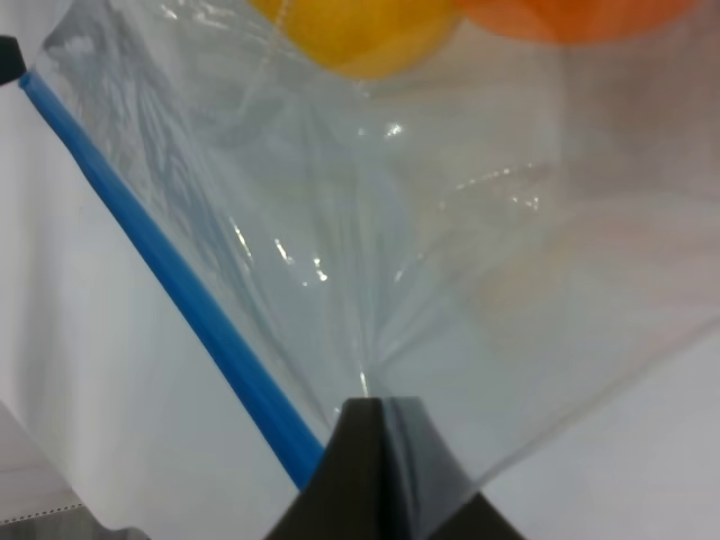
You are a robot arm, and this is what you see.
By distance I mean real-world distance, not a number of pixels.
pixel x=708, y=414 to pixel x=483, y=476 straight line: 7 centimetres
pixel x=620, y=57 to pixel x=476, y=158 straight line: 5 centimetres
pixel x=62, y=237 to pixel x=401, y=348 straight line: 28 centimetres
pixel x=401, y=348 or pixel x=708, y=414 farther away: Pixel x=401, y=348
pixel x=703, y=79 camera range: 17 centimetres
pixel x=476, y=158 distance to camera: 21 centimetres
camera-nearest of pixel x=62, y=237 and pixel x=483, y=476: Pixel x=483, y=476
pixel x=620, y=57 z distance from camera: 19 centimetres
